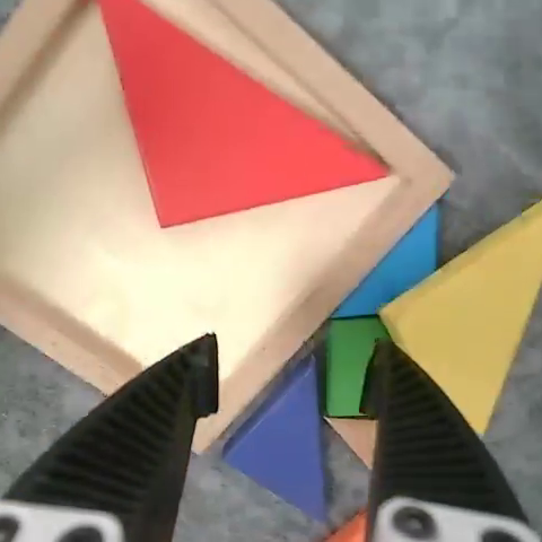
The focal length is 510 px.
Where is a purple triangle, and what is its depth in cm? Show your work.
Location: (285, 442)
Endpoints: (229, 438), (323, 435)
Size in pixels = √((323 − 229)² + (438 − 435)²) = 94 px
True size ≈ 3.3 cm
Depth = focal length × true size / size in pixels = 510 × 3.3 / 94 = 17.9 cm
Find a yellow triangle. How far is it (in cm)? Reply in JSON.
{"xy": [477, 306], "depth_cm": 15.4}
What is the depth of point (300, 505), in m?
0.178
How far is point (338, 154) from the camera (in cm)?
14.4
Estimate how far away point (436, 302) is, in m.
0.150
